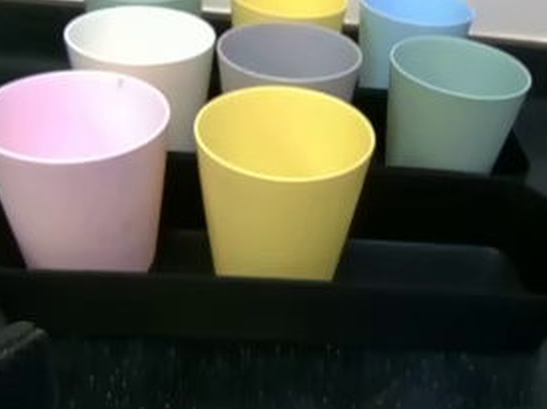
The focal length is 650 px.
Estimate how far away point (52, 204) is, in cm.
25.0
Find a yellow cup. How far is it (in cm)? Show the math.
Position in the image: (284, 136)
Endpoints: (284, 86), (284, 276)
Apparent size = 276 - 86 = 190 px
Actual size: about 8.8 cm
Depth = focal length * actual size / apparent size = 650 * 8.8 / 190 = 30.1 cm
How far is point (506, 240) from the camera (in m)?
0.355
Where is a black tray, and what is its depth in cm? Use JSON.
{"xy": [440, 226], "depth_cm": 35.3}
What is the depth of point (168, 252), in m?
0.331
